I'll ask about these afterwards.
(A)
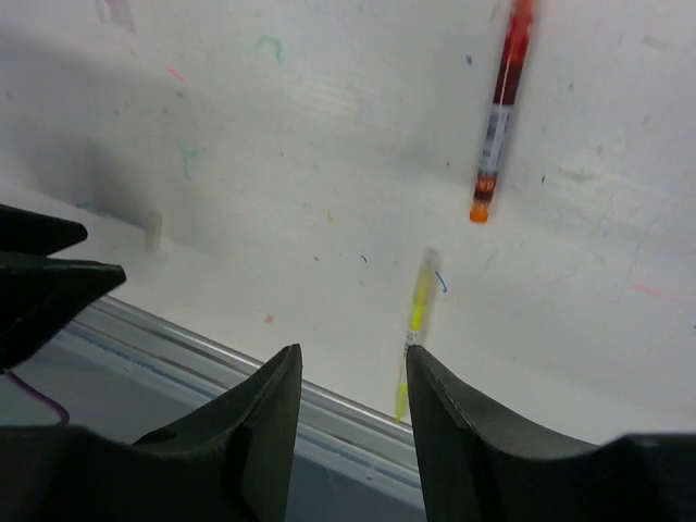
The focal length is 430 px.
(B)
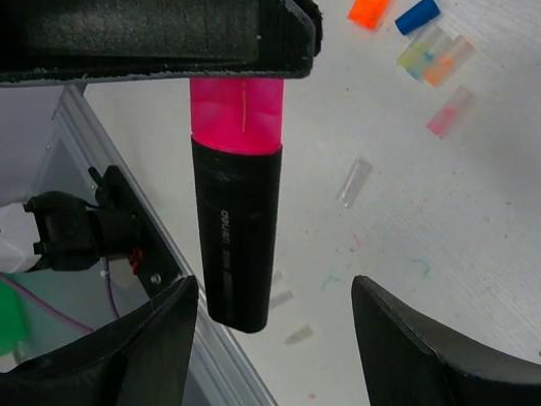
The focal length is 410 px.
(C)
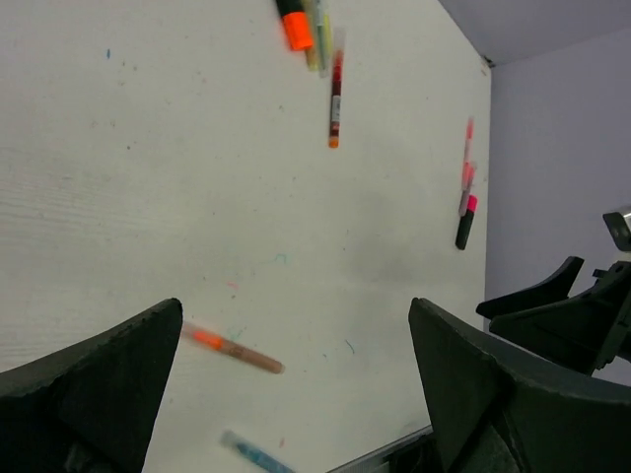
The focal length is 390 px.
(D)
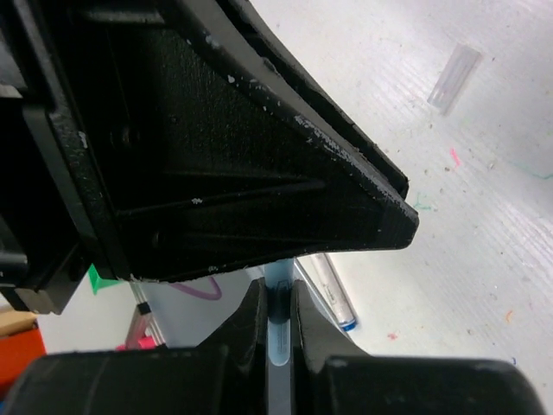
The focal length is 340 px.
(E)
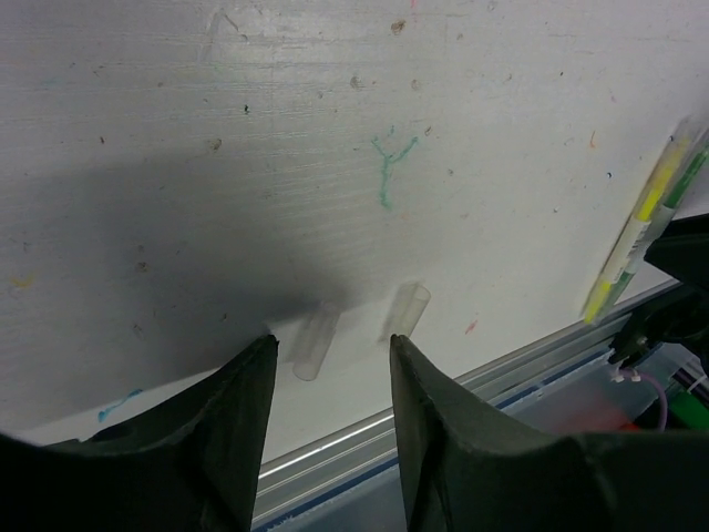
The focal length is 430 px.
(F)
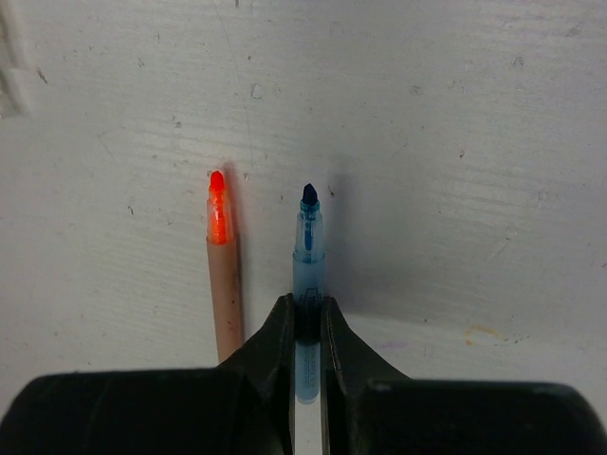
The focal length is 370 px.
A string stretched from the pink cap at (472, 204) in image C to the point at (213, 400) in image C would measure 57.3 cm.
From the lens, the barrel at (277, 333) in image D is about 13.4 cm away.
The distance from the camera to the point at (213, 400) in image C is 31.7 cm.
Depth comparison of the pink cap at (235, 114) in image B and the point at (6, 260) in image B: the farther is the point at (6, 260) in image B.
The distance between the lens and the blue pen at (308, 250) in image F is 12.5 cm.
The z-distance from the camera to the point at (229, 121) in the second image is 10.4 cm.
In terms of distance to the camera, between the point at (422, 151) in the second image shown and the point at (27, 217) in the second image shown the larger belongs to the point at (27, 217) in the second image shown.
